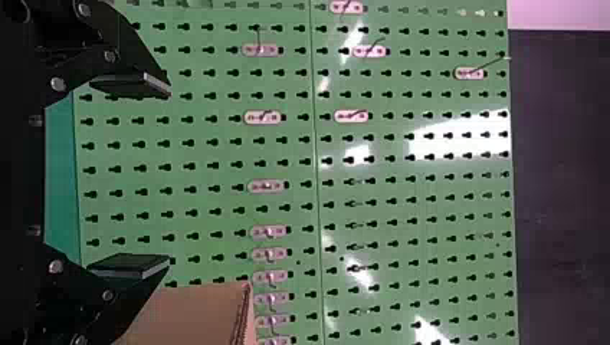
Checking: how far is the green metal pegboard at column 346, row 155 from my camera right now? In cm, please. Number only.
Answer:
82.9
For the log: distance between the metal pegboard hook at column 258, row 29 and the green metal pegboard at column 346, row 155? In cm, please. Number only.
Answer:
39.4
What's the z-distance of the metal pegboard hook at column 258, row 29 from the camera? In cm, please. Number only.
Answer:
78.4
